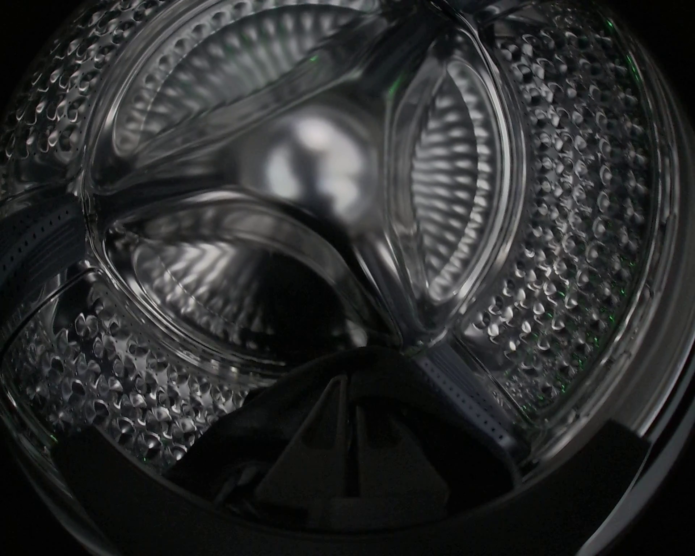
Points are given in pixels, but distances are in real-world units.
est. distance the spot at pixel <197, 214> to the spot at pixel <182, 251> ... 41 mm.
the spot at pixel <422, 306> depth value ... 213 mm.
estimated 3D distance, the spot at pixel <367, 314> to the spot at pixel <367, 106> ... 185 mm.
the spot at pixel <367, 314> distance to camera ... 200 mm.
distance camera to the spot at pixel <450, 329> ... 234 mm.
